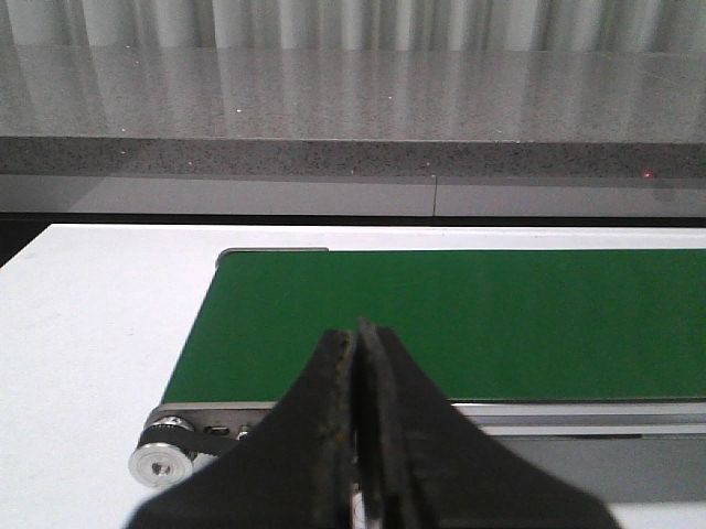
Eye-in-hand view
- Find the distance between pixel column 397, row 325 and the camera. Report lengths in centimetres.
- Somewhere near 31.4 centimetres.
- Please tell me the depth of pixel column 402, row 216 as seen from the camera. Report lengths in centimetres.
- I'd say 59.4 centimetres.
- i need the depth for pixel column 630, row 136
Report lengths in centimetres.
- I'd estimate 55.8 centimetres.
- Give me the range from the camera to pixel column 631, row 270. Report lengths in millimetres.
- I'd estimate 367 millimetres.
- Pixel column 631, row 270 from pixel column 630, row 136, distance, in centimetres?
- Estimated: 24.8 centimetres.
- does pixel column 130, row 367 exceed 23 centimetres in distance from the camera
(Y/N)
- Y
